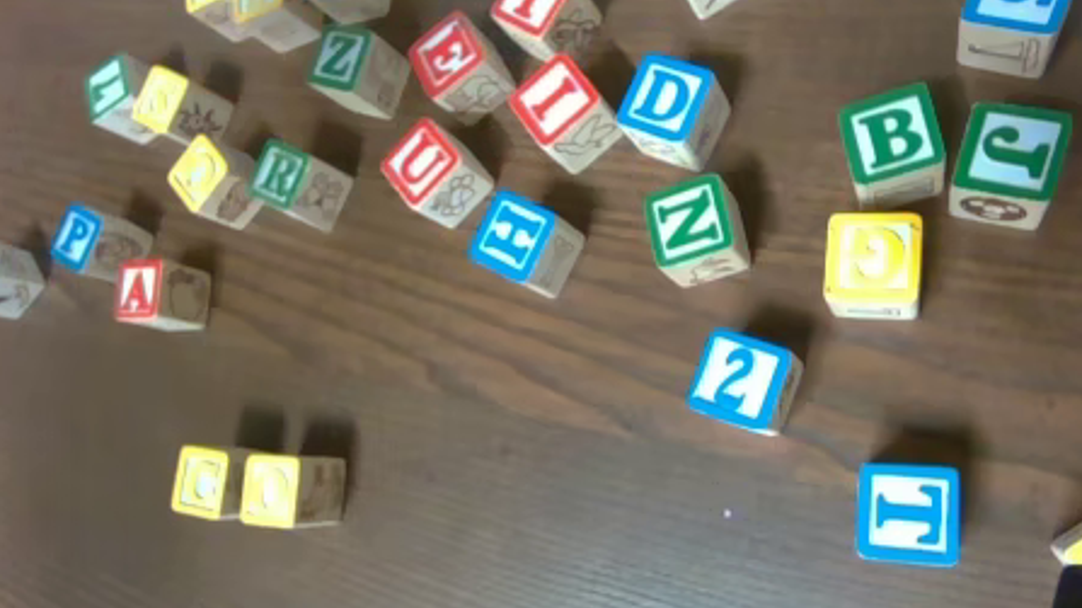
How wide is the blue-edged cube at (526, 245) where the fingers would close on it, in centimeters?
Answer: approx. 4.0 centimeters
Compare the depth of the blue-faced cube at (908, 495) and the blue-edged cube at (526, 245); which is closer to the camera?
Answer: the blue-faced cube
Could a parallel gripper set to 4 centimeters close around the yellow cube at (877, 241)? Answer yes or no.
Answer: yes
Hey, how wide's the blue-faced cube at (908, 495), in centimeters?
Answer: approx. 3.0 centimeters
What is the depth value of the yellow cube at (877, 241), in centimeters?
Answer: approx. 26.0 centimeters
